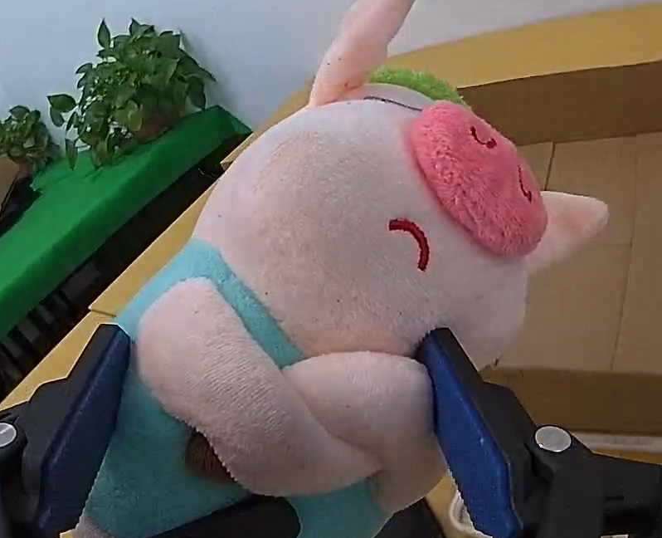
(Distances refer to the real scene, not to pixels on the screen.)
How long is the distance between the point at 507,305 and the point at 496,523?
6.2 centimetres

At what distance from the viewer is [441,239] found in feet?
0.36

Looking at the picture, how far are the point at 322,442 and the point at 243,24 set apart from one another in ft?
4.08

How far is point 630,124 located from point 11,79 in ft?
7.49

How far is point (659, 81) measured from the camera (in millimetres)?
387

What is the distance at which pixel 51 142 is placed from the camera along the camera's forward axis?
1.93 metres

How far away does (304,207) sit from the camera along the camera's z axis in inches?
4.01

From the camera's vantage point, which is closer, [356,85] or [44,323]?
[356,85]

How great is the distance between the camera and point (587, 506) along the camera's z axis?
2.56 inches

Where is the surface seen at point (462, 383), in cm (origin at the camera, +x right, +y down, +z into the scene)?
(2.6, 2.3, 9.6)

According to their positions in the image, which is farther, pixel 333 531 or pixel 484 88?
pixel 484 88

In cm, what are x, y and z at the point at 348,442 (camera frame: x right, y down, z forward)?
(0.4, 3.6, 10.2)

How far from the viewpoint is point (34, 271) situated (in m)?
0.98

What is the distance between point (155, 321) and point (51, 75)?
2.02 meters

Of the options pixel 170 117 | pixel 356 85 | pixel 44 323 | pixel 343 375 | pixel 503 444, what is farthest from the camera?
pixel 170 117

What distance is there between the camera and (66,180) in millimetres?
1485

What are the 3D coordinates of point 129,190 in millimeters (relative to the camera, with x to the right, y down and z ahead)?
(-492, -186, 1170)

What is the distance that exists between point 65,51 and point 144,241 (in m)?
0.88

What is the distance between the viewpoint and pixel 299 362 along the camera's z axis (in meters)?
0.10

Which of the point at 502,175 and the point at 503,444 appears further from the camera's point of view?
the point at 502,175

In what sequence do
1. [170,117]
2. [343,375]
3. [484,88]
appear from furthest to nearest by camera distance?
[170,117]
[484,88]
[343,375]

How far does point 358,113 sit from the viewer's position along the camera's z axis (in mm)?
114

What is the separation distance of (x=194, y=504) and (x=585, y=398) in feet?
0.65
